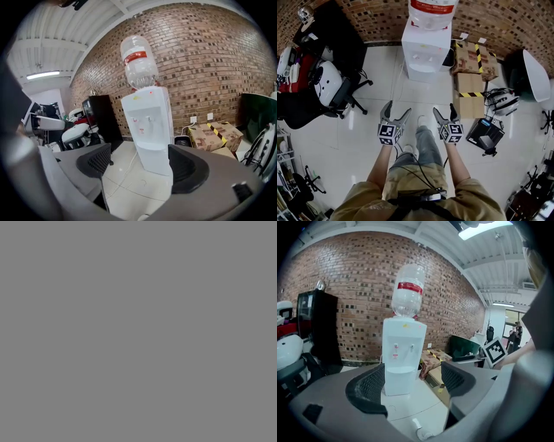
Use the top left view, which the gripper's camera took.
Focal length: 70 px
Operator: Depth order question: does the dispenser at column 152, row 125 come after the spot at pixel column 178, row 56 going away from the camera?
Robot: No.
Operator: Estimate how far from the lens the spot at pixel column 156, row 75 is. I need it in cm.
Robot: 41 centimeters.
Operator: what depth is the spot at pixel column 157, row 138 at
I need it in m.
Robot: 0.42 meters.
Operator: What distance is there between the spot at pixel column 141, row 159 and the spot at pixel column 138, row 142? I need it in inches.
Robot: 9 inches.
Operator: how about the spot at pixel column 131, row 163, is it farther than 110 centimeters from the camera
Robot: No.
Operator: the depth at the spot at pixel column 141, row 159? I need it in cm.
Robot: 57 centimeters.
